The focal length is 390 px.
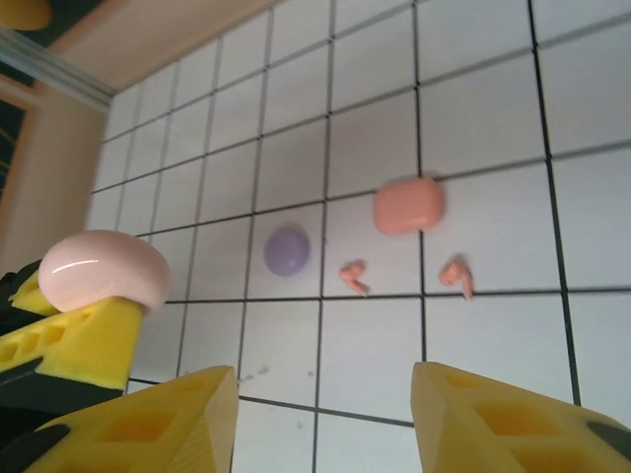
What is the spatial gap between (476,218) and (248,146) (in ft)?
0.967

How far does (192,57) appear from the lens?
61.8 cm

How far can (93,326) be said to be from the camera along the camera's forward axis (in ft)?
0.496

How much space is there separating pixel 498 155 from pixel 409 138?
0.269ft

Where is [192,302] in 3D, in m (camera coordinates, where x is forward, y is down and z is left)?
(0.478, 0.076, 0.151)

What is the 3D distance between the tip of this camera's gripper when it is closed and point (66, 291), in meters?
0.118

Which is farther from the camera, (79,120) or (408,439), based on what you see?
(79,120)

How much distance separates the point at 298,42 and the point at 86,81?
50.6cm

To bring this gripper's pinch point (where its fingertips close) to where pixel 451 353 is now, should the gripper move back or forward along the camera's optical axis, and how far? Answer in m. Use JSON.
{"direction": "forward", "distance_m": 0.205}

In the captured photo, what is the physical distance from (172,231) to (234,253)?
134mm

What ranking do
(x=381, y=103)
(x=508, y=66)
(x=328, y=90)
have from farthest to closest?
(x=328, y=90)
(x=381, y=103)
(x=508, y=66)

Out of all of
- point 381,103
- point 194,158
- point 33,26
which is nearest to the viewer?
point 381,103

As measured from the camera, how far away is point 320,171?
0.413 meters

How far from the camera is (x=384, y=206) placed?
1.108 ft

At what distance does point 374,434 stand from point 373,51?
1.219 feet

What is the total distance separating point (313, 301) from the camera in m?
0.379

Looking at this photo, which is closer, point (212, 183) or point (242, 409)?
point (242, 409)

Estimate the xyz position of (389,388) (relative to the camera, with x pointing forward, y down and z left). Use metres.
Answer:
(0.317, 0.121, -0.061)

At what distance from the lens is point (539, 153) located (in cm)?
29.6

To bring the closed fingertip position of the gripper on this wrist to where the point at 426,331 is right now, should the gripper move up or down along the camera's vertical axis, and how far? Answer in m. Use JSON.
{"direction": "down", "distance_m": 0.039}

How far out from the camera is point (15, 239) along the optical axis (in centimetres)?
64.9

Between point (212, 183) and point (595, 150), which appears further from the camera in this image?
point (212, 183)

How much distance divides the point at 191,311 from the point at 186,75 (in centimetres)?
38.1

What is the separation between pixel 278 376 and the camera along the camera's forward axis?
0.381 meters

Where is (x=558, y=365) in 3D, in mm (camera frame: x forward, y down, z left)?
(258, 83, -163)

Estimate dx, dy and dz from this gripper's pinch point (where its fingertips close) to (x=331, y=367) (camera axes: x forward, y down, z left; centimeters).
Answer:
(25.8, 8.0, -1.3)

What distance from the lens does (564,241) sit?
273mm
